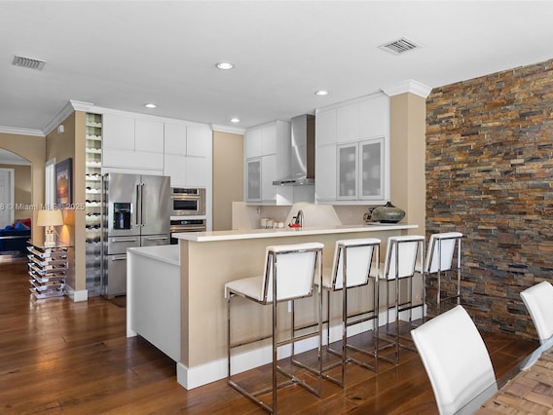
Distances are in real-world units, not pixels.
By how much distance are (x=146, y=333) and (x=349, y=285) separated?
5.99ft

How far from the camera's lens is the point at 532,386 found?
1144 millimetres

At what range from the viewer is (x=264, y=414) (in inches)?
93.8

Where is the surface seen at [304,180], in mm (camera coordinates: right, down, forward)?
(394, -382, 5564)

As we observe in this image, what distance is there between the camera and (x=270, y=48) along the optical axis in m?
3.34

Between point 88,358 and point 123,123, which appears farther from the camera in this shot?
point 123,123

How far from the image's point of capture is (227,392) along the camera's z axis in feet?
8.77

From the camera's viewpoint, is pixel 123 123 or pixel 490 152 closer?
pixel 490 152

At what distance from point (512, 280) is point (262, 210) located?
13.7 feet

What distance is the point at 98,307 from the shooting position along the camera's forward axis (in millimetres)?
4852

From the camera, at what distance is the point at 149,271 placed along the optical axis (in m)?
3.36

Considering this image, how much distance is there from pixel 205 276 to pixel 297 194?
3610mm

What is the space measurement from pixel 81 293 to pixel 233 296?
3.22 meters

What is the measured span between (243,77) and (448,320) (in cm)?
337

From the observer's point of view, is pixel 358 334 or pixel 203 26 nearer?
pixel 203 26

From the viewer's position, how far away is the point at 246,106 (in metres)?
5.30

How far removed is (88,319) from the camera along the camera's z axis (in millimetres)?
4341

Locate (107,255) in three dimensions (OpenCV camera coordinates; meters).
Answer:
(-2.34, 0.67, 5.37)

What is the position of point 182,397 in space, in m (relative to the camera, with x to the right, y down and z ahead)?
(-0.62, 1.26, 2.58)

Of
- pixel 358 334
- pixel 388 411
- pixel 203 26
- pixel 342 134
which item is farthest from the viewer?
pixel 342 134

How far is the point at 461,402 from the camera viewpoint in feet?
4.10

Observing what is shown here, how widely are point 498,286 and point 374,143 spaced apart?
1.99m

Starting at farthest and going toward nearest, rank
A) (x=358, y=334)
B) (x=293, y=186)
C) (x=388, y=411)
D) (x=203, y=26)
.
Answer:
1. (x=293, y=186)
2. (x=358, y=334)
3. (x=203, y=26)
4. (x=388, y=411)
